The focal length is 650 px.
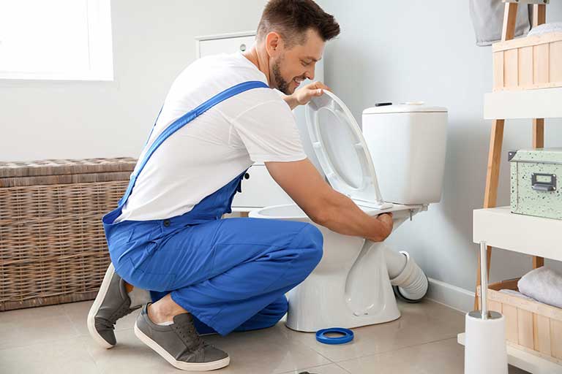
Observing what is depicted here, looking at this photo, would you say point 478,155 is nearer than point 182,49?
Yes

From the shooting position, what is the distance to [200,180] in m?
1.88

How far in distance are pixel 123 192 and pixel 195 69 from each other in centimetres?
98

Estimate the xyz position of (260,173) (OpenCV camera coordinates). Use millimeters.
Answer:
(-97, -65, 3131)

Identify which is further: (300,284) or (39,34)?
(39,34)

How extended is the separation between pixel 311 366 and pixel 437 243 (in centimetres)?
90

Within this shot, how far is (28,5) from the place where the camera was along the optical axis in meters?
3.21

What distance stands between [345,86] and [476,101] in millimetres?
920

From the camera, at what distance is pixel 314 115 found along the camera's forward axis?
7.75 feet

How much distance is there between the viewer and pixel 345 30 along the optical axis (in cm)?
312

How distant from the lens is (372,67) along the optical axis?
290 centimetres

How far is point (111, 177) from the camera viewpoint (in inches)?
108

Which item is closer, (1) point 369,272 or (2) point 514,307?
(2) point 514,307

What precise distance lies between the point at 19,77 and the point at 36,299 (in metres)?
1.16

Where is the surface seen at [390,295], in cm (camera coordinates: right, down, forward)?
(39, 39, 233)

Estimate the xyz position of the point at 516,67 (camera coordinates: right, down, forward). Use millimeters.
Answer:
(615, -313, 1702)

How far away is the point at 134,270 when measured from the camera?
1.89 m

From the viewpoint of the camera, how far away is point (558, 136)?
2020mm

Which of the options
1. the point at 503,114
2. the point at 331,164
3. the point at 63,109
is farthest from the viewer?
the point at 63,109

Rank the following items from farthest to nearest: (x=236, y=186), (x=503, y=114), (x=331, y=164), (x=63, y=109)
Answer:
1. (x=63, y=109)
2. (x=331, y=164)
3. (x=236, y=186)
4. (x=503, y=114)

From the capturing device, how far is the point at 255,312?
198cm

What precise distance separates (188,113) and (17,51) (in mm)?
1748

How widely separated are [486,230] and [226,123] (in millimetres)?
768
